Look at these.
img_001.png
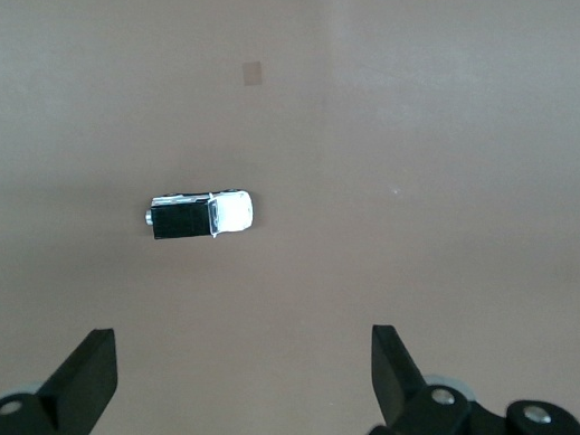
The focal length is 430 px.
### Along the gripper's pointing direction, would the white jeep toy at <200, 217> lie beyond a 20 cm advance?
yes

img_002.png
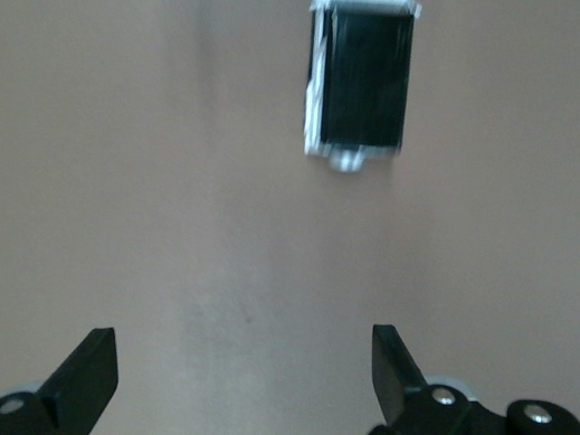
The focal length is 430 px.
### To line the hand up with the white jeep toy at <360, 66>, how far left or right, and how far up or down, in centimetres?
right: 5.3, up: 11.0

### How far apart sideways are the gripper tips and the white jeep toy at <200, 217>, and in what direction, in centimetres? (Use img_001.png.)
left: 8.1

